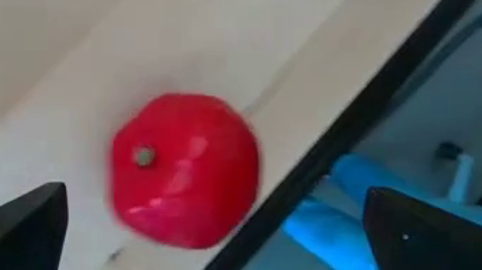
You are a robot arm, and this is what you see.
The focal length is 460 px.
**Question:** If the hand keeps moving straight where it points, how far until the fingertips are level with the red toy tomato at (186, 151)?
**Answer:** Around 6.3 centimeters

